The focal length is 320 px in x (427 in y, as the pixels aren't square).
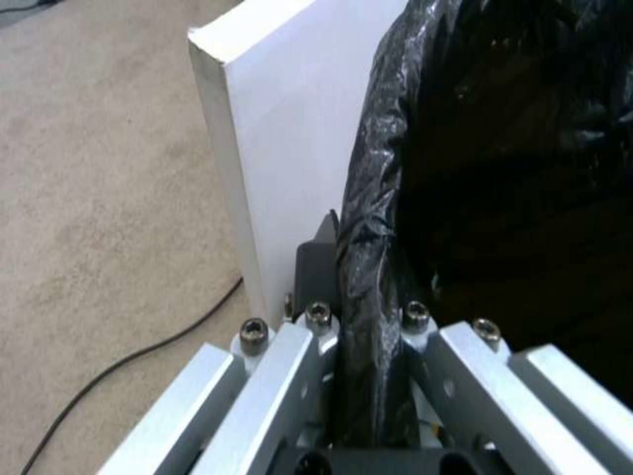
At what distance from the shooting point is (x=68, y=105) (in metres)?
0.806

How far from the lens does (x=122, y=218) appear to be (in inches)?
25.19

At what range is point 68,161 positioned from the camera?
28.07 inches

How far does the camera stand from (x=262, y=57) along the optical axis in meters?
0.169

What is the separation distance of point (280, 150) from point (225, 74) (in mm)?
67

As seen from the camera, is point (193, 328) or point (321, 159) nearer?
point (321, 159)

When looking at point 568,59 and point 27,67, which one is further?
point 27,67

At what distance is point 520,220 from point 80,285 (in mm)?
667

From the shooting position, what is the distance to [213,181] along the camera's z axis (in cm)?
68.7

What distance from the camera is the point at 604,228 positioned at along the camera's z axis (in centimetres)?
18.7

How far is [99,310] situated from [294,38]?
545 mm

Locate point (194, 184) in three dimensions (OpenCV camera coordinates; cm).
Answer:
(-26.2, -8.5, 68.4)

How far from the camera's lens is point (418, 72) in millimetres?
132

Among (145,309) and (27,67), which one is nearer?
(145,309)

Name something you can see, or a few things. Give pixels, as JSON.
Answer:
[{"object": "cable", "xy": [133, 357]}]

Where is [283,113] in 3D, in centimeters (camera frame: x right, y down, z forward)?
(-2.2, -5.9, 20.3)

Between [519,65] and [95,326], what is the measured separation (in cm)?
62.9

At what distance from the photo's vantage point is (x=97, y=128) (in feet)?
2.509
